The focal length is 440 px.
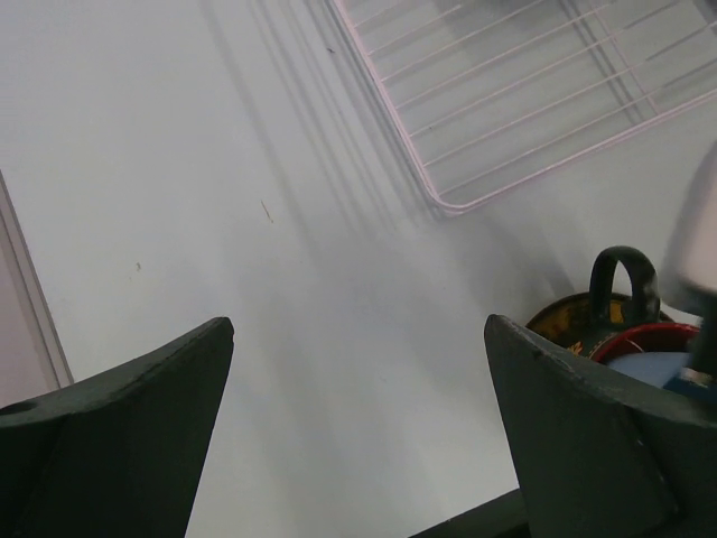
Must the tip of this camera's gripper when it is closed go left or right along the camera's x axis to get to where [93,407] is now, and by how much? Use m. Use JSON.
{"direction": "left", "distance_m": 0.044}

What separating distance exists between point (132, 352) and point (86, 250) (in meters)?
0.113

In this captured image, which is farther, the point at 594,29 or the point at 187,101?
the point at 187,101

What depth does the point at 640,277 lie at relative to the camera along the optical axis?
0.898 feet

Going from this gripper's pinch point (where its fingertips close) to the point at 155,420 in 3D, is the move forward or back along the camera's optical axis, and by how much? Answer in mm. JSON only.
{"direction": "back", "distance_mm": 55}

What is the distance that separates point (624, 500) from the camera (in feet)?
0.233

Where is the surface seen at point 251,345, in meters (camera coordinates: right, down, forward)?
(-0.102, 0.067, 0.401)

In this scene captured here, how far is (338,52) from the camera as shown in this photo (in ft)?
1.373

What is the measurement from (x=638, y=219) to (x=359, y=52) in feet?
0.962

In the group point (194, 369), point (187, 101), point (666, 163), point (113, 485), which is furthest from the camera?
point (187, 101)

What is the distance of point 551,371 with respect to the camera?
0.316 ft

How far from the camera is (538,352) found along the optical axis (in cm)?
10.5

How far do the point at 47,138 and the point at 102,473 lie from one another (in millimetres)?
498

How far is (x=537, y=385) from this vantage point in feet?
0.343

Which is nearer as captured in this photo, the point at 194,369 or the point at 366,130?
the point at 194,369

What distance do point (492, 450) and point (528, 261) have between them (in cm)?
16.3

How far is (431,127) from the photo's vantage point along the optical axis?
40.0 centimetres

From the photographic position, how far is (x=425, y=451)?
1.225 feet

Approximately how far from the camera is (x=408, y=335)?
1.261 feet

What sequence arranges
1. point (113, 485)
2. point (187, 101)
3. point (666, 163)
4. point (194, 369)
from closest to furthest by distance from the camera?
1. point (113, 485)
2. point (194, 369)
3. point (666, 163)
4. point (187, 101)

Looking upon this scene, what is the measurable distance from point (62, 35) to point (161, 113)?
15.1 centimetres

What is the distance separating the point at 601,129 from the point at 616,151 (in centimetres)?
2.4

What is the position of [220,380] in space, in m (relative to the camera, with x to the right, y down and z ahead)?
(-0.045, 0.034, 0.137)

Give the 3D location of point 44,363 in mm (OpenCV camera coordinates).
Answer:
(-316, 90, 431)

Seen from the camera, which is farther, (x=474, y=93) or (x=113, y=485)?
(x=474, y=93)

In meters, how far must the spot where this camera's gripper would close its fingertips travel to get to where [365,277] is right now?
0.245

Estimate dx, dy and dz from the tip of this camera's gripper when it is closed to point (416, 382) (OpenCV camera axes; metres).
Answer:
(0.049, 0.078, 0.230)
